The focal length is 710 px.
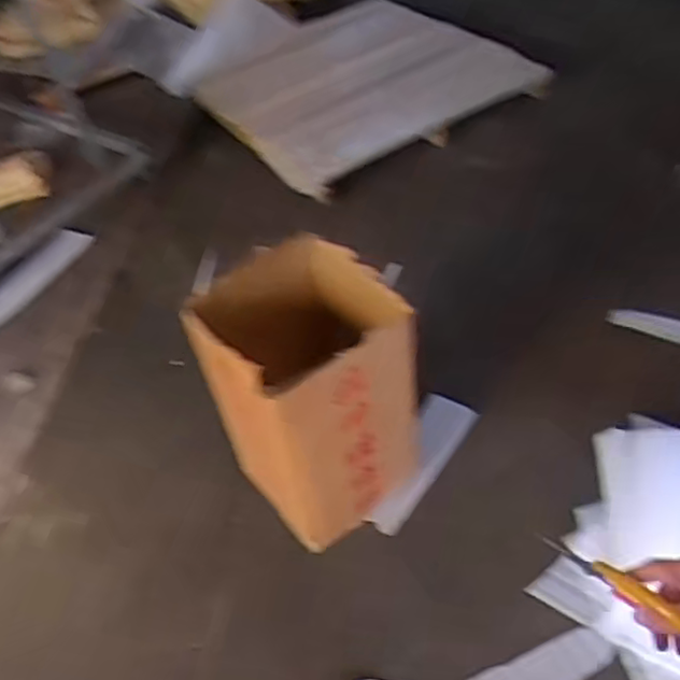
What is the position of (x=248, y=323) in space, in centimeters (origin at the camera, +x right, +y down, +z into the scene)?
(-16.9, -3.1, 129.8)

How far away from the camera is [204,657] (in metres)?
1.406

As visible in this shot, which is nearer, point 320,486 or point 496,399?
point 320,486

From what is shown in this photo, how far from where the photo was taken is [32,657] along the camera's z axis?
1.494 meters

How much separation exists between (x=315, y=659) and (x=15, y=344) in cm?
119.3

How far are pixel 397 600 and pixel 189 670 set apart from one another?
0.438 metres

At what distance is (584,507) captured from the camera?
138.2 cm

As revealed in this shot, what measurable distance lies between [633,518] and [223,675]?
857mm

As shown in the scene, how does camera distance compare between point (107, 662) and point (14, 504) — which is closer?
point (107, 662)

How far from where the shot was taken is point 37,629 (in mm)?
1511

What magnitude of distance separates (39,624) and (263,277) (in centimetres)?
91.8

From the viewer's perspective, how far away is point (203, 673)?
1394mm

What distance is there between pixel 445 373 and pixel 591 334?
0.398m

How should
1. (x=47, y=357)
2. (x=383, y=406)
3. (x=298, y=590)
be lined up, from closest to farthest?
(x=383, y=406) < (x=298, y=590) < (x=47, y=357)

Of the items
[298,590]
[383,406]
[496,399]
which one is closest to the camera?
[383,406]

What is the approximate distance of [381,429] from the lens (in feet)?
4.310

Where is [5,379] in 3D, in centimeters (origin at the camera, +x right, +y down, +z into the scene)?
(-92.7, 10.9, 196.4)

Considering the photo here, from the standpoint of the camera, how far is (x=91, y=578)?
1.479 meters

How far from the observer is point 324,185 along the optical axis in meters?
2.376

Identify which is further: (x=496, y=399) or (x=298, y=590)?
(x=496, y=399)

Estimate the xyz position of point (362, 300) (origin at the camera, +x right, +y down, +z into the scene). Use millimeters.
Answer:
(40, -71, 1288)

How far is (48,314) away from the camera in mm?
2073

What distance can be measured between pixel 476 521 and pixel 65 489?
91.3cm
